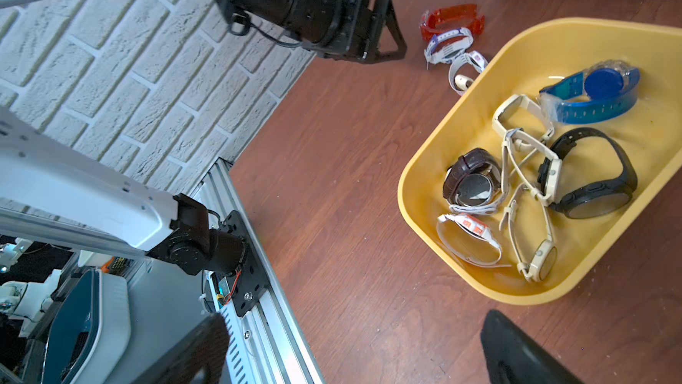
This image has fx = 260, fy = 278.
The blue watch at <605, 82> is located 30.0 cm from the end effector's fingertips.
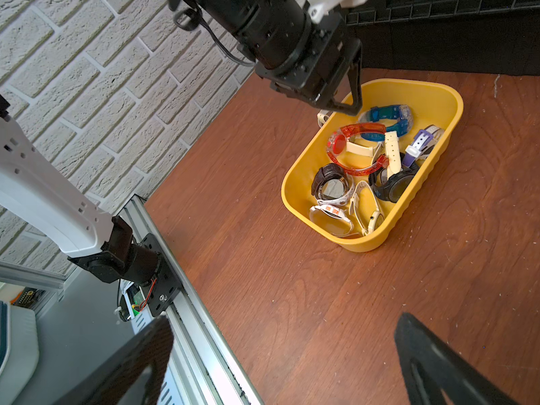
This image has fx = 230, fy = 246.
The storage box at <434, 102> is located 34.8 cm from the end effector's fingertips.
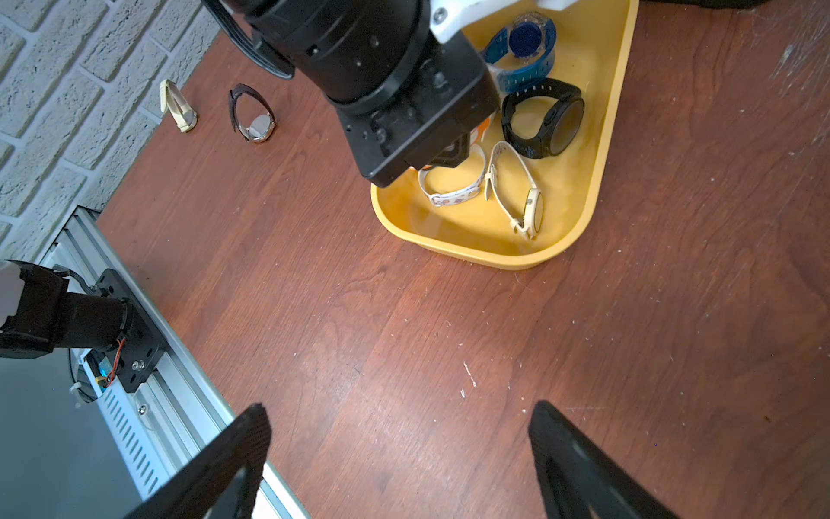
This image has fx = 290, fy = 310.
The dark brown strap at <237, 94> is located 41.1 cm from the end effector's fingertips.
